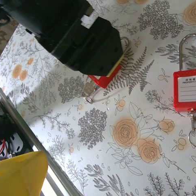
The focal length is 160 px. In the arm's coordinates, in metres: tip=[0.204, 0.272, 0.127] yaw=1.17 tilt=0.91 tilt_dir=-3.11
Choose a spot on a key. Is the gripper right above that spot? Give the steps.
Key: pixel (192, 121)
Going straight down, the gripper lands at: (168, 156)
Gap right in the image ≈ 0.033 m
Gap up in the image ≈ 0.038 m
Image right, in the arm's axes = (cos(yaw), sin(yaw)) = (cos(1.17), sin(1.17)) = (0.390, 0.921)
Image up, in the arm's axes = (-sin(yaw), cos(yaw)) = (-0.921, 0.390)
Move = gap right × image right + gap up × image up = 0.033 × (0.390, 0.921) + 0.038 × (-0.921, 0.390) = (-0.022, 0.045) m
Target = tip + move = (0.204, 0.272) + (-0.022, 0.045) = (0.182, 0.317) m
Distance to move = √((-0.022)² + 0.045²) = 0.050 m
Lined up (within 0.02 m)? 0.050 ≥ 0.02, so no
